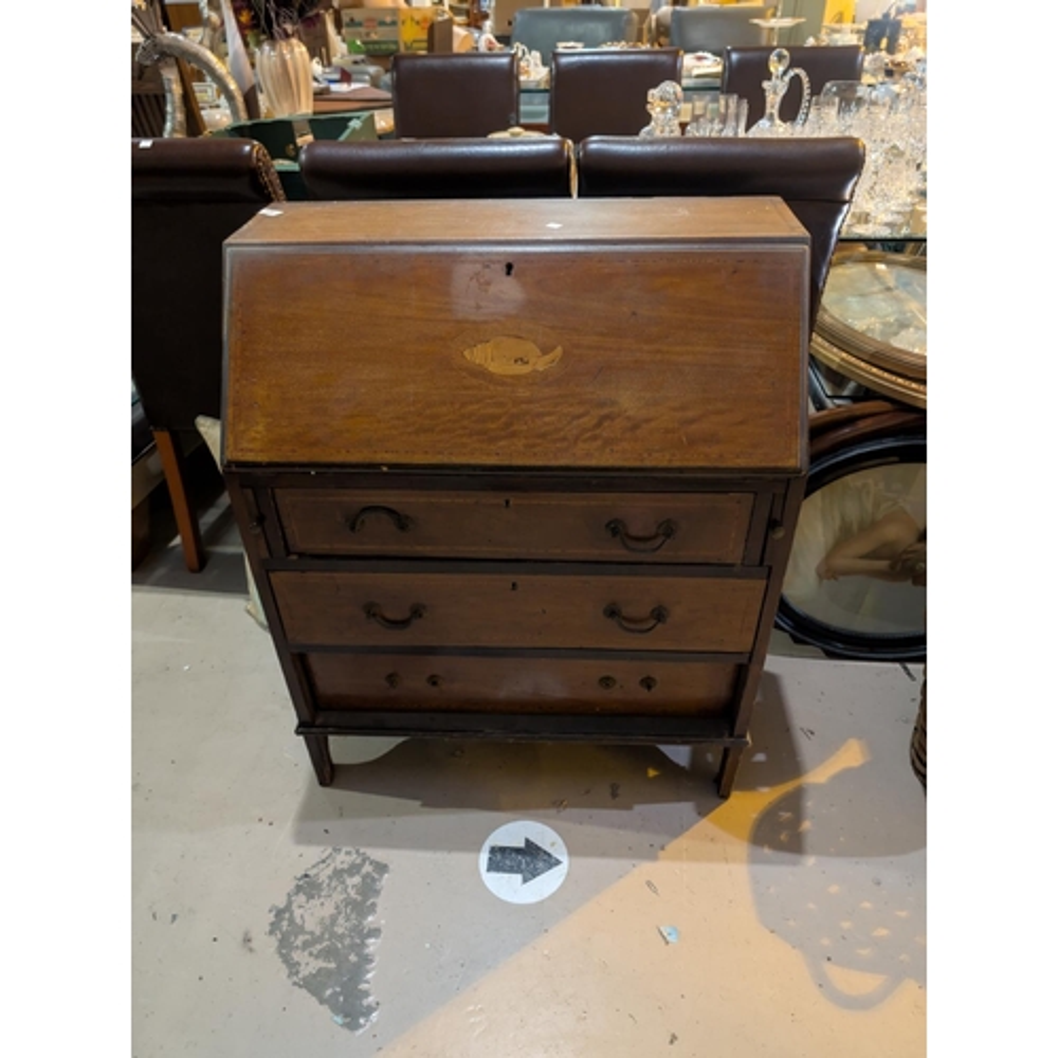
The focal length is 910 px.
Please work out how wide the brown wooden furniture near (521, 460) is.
0.77 m
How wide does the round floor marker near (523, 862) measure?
0.15 m
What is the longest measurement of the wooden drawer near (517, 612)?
0.77 m
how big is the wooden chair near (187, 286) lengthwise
0.86 m
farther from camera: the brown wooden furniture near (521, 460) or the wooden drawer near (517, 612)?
The wooden drawer
